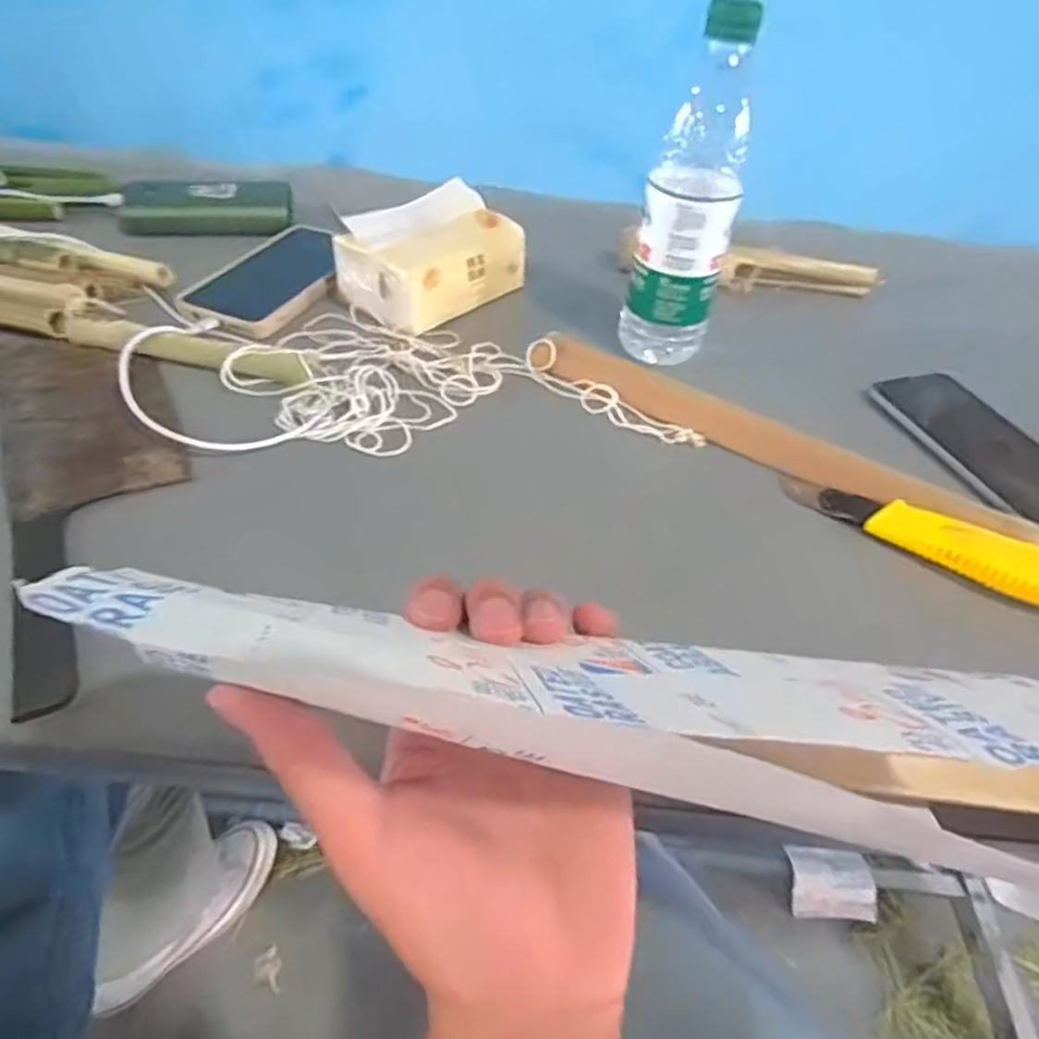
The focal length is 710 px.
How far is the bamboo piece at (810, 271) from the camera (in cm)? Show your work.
Edge pixels: (721, 265), (881, 281)
Physical size ≈ 14.4 cm
Size in the image = sqrt((881 - 721)^2 + (281 - 265)^2) = 161 px
Depth = focal length * physical size / size in the image = 710 * 14.4 / 161 = 63.5 cm
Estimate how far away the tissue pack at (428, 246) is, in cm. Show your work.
Edge pixels: (338, 290), (522, 226)
Physical size ≈ 15.6 cm
Size in the image = sqrt((522 - 338)^2 + (290 - 226)^2) = 195 px
Depth = focal length * physical size / size in the image = 710 * 15.6 / 195 = 56.8 cm
